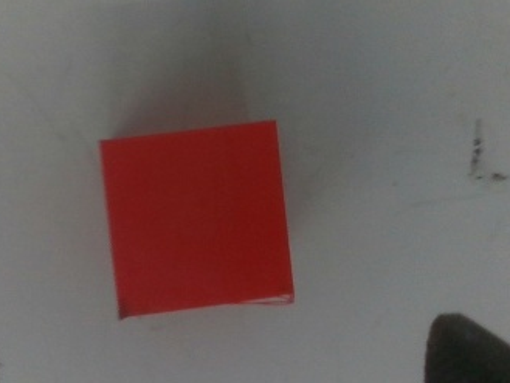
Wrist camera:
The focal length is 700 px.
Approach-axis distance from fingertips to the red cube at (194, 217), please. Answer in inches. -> Close to 2.8 inches.
